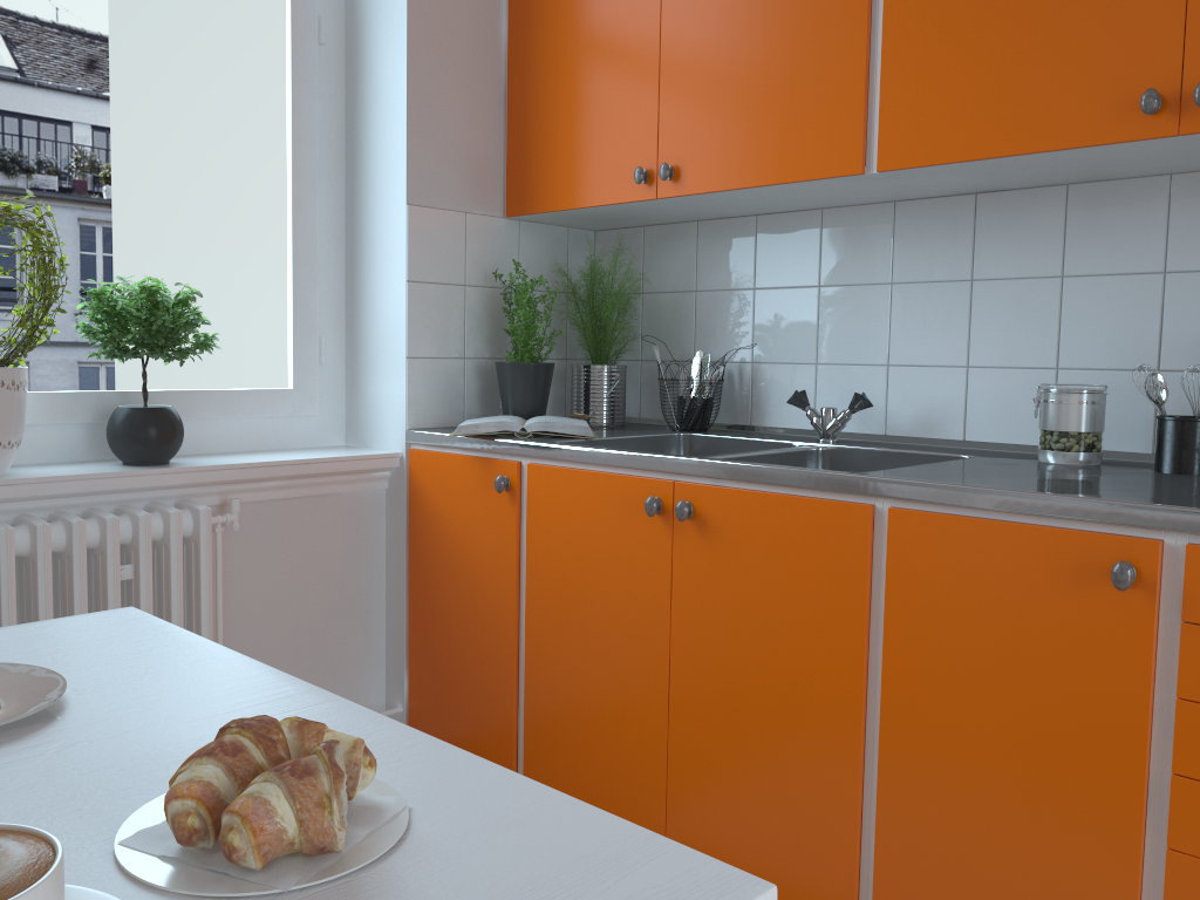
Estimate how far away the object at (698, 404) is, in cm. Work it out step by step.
Opposite edges: (700, 380), (700, 432)
Physical size ≈ 13.4 cm
Size in pixels = 432 − 380 = 52 px
Focal length ≈ 1040 px
Depth = focal length × physical size / size in pixels = 1040 × 13.4 / 52 = 268.0 cm
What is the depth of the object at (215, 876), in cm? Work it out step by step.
Opposite edges: (114, 850), (405, 830)
Physical size ≈ 17.3 cm
Size in pixels = √((405 − 114)² + (850 − 830)²) = 292 px
Depth = focal length × physical size / size in pixels = 1040 × 17.3 / 292 = 61.6 cm
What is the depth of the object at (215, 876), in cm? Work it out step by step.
Opposite edges: (115, 848), (406, 828)
Physical size ≈ 17.4 cm
Size in pixels = √((406 − 115)² + (848 − 828)²) = 292 px
Depth = focal length × physical size / size in pixels = 1040 × 17.4 / 292 = 62.0 cm
